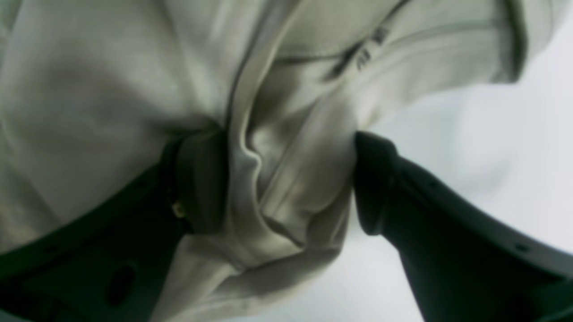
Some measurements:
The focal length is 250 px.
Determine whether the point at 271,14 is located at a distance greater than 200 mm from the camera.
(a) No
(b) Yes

a

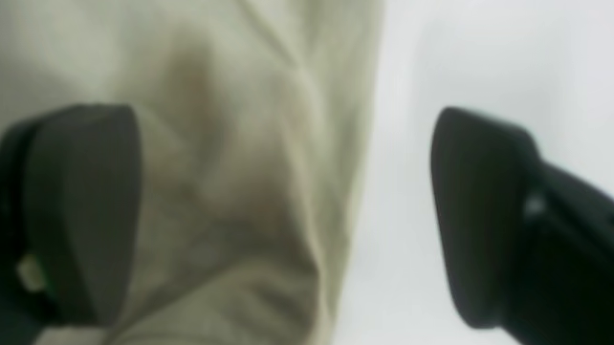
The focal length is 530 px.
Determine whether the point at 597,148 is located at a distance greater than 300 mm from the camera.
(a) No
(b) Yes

a

